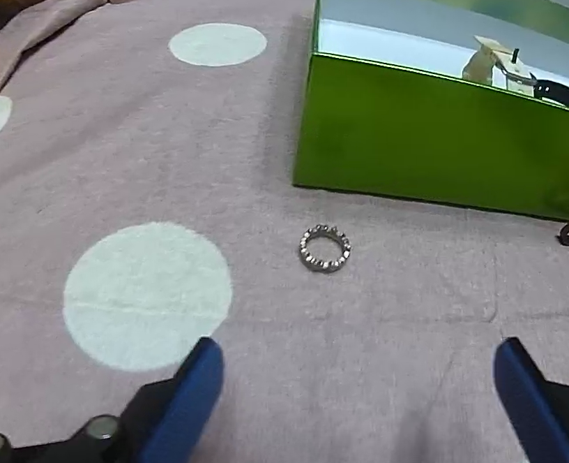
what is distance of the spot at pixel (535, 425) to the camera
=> Its depth is about 2.9 inches.
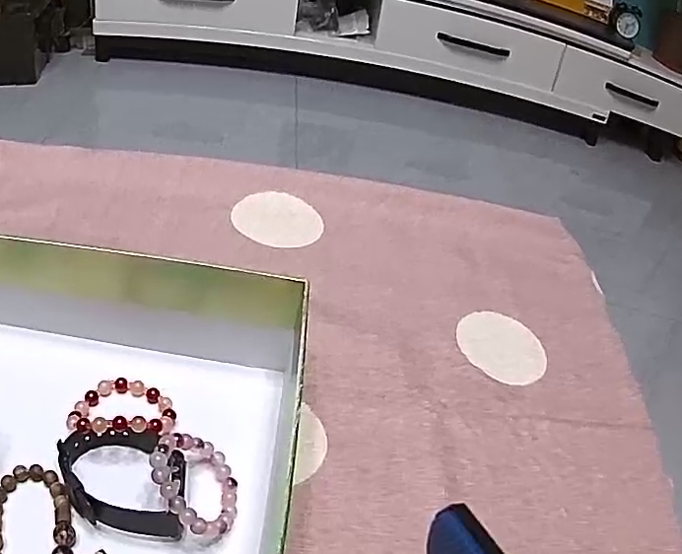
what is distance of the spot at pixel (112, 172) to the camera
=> Its depth is about 18.8 inches.
